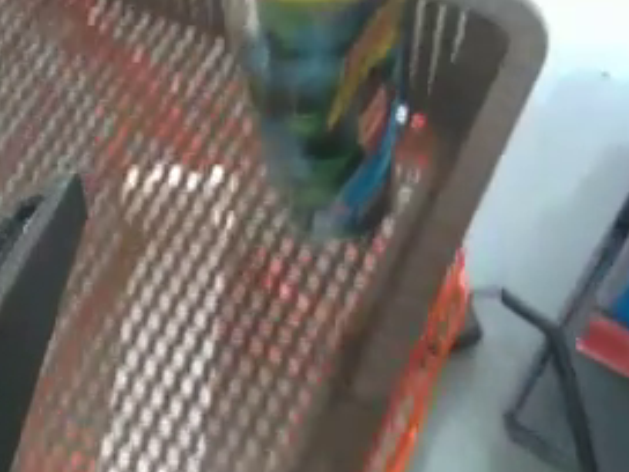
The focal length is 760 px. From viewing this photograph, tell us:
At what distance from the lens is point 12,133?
454 mm

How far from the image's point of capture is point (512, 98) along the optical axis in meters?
0.336

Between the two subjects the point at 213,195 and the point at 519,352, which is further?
the point at 519,352

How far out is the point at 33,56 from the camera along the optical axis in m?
0.471

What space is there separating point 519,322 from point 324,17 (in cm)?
94.9

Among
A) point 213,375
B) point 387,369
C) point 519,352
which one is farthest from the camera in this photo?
point 519,352

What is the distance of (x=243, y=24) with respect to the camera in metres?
0.239

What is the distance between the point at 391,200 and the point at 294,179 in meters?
0.075

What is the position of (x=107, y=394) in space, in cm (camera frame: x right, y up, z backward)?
(-10.4, -7.9, -38.9)

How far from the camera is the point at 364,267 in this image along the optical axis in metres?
0.390

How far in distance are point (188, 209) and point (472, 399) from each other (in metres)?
0.756

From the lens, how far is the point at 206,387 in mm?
383

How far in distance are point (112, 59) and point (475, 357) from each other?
2.552 ft

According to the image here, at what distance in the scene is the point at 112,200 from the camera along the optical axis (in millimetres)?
430

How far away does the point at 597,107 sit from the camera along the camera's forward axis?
1.182 meters

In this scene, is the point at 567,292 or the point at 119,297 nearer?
the point at 119,297

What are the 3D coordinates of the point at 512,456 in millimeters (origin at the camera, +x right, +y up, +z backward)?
(270, -297, -1038)

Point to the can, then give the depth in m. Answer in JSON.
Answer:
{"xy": [322, 42], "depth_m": 0.236}
